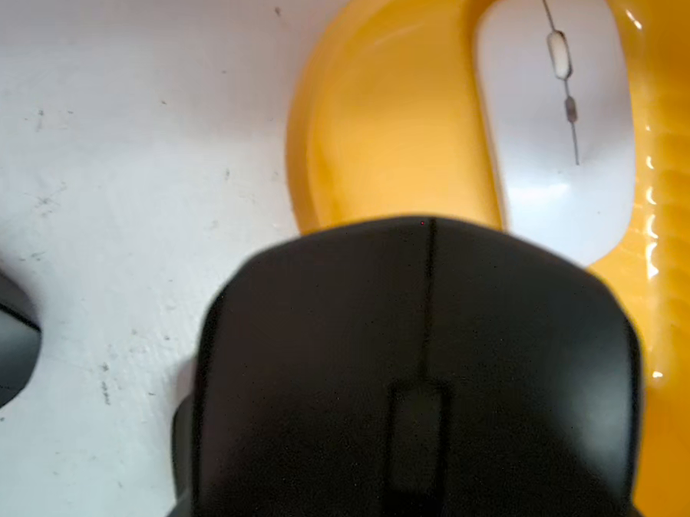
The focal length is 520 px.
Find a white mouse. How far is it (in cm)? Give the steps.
Position in the image: (549, 51)
Edges: (488, 136), (631, 112)
Apparent size = √((631 - 488)² + (136 - 112)²) = 145 px
True size ≈ 5.4 cm
Distance from the camera = focal length · true size / apparent size = 520 · 5.4 / 145 = 19.4 cm
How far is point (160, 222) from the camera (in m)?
0.192
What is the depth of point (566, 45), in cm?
18.2
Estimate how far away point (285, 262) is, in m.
0.064
